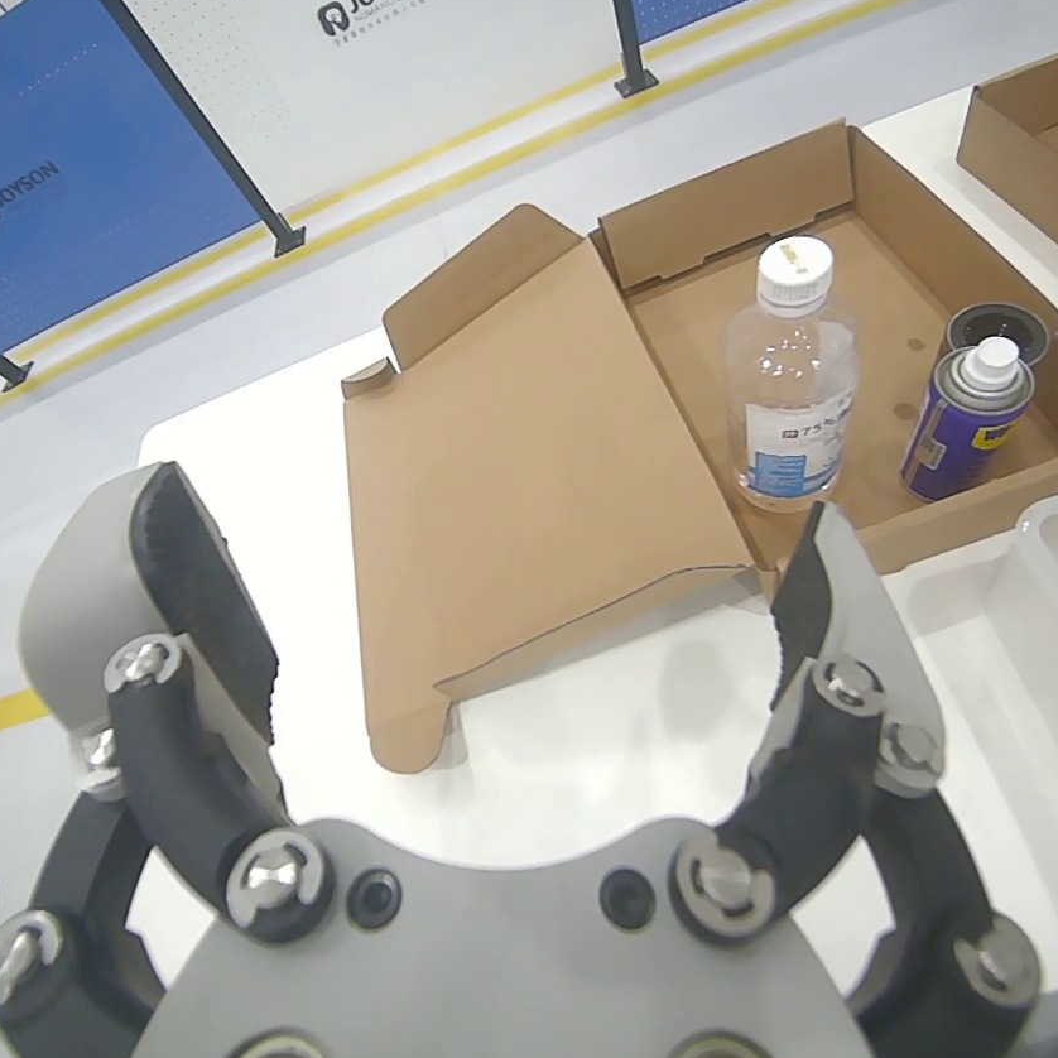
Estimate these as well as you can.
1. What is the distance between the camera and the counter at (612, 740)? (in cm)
about 35.5cm
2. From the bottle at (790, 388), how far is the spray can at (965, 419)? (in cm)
about 9.4cm
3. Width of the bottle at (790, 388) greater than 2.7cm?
yes
